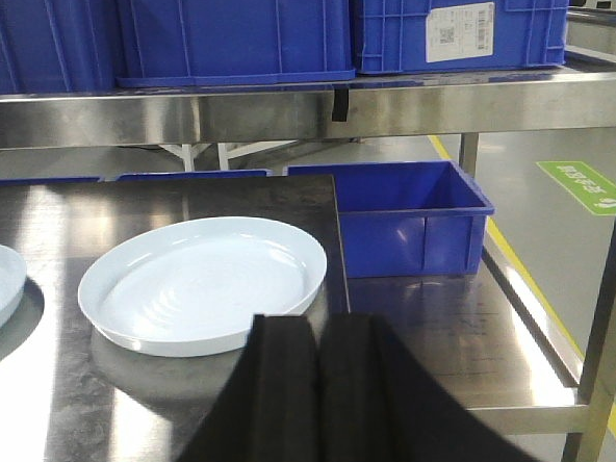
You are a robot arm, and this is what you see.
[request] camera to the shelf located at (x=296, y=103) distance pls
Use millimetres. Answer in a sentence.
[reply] The range from the camera to the shelf located at (x=296, y=103) is 588 millimetres.
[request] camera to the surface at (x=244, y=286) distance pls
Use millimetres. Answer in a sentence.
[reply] The range from the camera to the surface at (x=244, y=286) is 402 millimetres.
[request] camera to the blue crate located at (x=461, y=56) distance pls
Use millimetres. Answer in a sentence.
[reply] The range from the camera to the blue crate located at (x=461, y=56) is 751 millimetres.
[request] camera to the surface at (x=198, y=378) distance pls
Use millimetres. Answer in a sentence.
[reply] The range from the camera to the surface at (x=198, y=378) is 316 millimetres.
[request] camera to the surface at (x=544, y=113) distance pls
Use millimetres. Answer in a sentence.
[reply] The range from the camera to the surface at (x=544, y=113) is 584 millimetres.
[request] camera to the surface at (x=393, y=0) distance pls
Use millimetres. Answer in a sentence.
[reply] The range from the camera to the surface at (x=393, y=0) is 719 millimetres.
